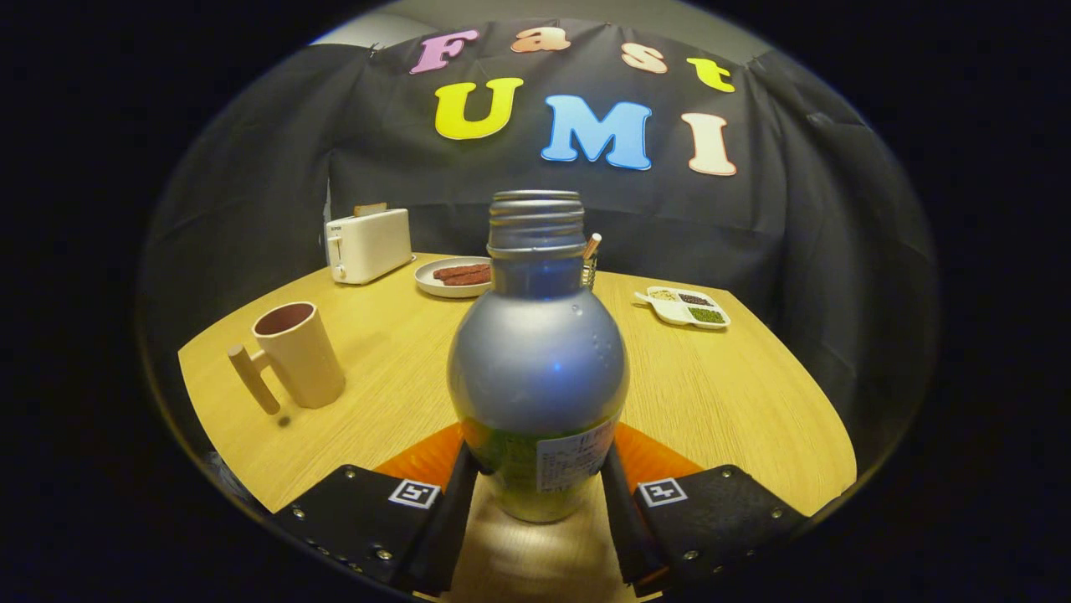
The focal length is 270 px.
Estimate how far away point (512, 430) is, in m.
0.073
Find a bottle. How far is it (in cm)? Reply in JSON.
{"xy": [537, 369], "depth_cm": 7.0}
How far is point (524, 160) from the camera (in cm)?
69.8
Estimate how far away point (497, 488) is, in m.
0.105
